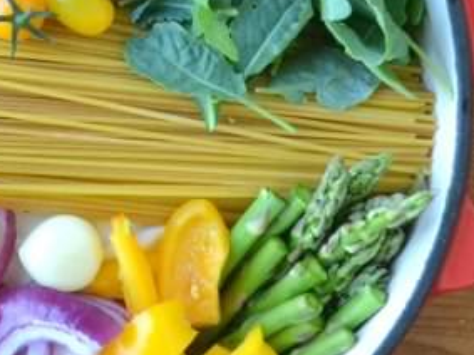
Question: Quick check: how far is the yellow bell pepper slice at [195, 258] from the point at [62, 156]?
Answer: That's roughly 5.3cm.

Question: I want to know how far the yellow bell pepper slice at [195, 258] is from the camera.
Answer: It's roughly 67.1cm from the lens.

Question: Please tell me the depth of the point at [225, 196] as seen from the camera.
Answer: I'd estimate 67.4cm.

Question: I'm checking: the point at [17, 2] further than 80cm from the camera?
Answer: no

